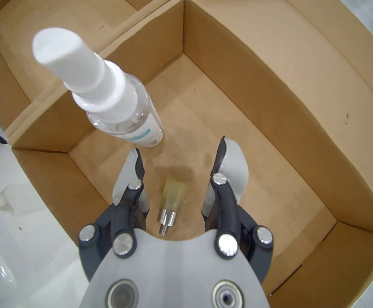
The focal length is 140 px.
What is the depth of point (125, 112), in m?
0.07
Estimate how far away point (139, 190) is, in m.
0.09
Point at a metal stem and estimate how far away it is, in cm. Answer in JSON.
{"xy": [172, 200], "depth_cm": 15.5}
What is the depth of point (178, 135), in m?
0.17
